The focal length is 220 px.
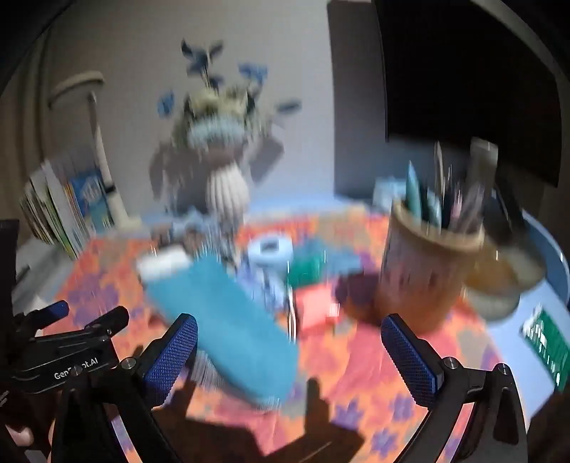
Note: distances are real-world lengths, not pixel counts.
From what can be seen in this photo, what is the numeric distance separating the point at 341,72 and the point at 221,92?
0.893 feet

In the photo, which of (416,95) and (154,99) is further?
(154,99)

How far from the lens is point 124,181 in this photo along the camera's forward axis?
1.632ft

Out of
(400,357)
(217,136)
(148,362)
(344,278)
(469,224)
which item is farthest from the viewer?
(217,136)

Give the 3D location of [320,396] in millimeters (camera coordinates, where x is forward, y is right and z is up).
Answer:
(158, 28, -123)

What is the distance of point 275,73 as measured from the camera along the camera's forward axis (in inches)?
14.49

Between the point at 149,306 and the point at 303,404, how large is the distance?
23.9 cm

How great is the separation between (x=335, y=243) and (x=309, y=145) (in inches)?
10.46

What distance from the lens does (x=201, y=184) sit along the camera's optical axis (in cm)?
52.4

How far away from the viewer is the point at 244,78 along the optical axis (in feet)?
1.180

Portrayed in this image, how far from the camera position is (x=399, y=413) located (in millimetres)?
129

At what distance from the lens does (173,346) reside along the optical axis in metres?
0.079

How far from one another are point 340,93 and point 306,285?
17.22 inches

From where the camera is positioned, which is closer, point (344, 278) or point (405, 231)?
point (405, 231)

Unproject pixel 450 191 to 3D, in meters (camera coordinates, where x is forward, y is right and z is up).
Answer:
(0.154, 0.148, 0.056)

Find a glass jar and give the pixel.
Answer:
[498,285]

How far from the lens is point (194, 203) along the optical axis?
1.818 ft

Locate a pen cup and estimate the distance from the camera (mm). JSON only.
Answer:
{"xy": [427, 270], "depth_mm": 146}

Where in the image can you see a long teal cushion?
(228,324)

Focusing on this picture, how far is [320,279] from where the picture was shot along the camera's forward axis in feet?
0.791
